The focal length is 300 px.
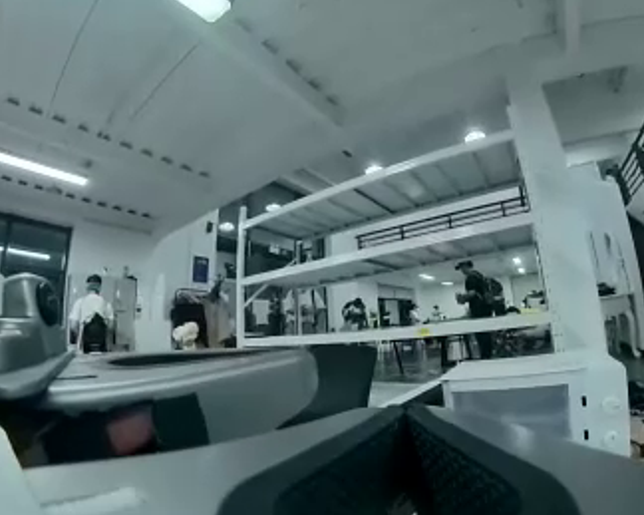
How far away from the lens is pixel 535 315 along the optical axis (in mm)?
953

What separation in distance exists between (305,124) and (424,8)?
1.451 metres

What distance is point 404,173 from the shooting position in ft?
5.000

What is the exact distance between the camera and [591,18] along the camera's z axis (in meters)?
1.141

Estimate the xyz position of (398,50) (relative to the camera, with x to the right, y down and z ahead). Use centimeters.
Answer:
(45.1, -145.9, 182.1)

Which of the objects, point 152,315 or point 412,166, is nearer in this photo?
point 412,166

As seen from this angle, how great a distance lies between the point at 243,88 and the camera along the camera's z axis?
2249mm

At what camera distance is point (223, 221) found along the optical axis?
5.811 m

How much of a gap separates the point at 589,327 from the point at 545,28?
2000mm

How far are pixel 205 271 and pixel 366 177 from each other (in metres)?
4.458

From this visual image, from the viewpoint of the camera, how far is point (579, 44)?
125.6 cm

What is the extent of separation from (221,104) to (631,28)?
3158 mm

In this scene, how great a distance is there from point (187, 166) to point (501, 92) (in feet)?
10.491

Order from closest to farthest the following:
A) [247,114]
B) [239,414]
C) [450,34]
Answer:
[239,414] < [450,34] < [247,114]

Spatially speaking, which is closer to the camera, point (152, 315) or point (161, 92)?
point (161, 92)

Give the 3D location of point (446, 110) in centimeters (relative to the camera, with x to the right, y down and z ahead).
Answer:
(88.5, -114.1, 200.5)

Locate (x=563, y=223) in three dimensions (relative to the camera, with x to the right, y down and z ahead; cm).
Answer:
(124.2, -18.7, 122.3)

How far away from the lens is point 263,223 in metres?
2.224

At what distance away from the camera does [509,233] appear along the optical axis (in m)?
1.226

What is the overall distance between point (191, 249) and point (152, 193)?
60.73 inches

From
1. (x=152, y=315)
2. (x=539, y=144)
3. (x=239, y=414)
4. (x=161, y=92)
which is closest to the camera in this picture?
(x=239, y=414)

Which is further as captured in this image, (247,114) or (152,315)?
(152,315)

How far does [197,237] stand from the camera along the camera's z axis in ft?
17.634
